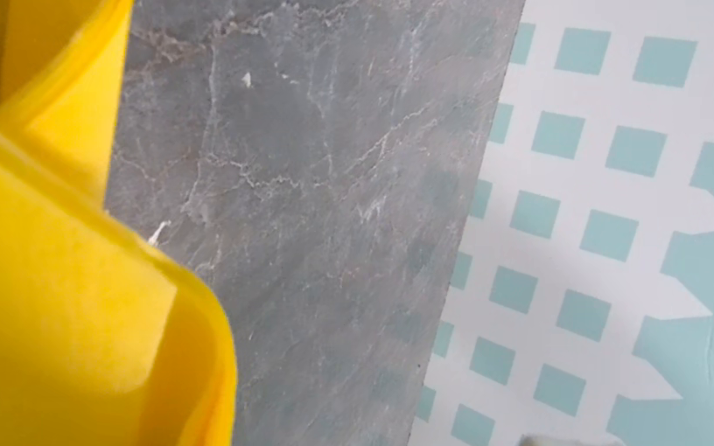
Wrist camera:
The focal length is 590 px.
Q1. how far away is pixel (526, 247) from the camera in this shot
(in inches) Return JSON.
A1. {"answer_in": 20.8}

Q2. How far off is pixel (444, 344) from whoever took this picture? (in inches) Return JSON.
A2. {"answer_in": 22.1}

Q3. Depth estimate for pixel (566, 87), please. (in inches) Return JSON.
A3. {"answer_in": 19.9}

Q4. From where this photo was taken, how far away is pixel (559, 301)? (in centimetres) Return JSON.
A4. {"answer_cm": 52.4}

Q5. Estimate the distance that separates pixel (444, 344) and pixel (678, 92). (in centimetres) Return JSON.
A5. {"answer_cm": 24.7}

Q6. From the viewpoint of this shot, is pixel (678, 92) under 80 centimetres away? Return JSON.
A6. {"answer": true}

